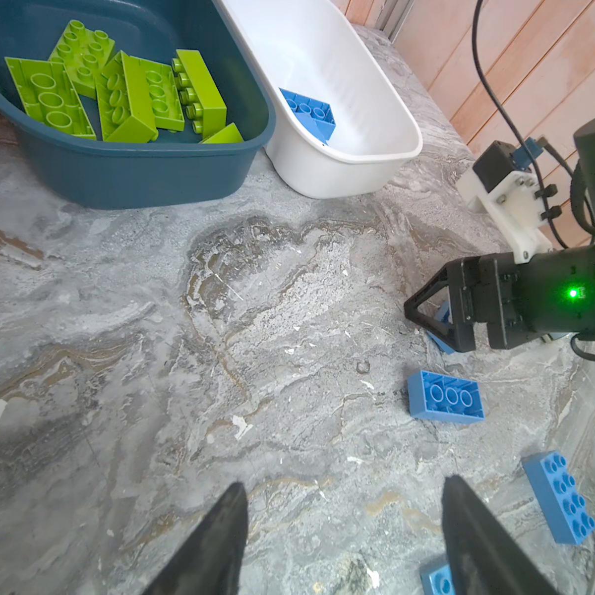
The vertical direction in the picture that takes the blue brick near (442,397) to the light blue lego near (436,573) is down.
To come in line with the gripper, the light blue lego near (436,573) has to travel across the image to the left.
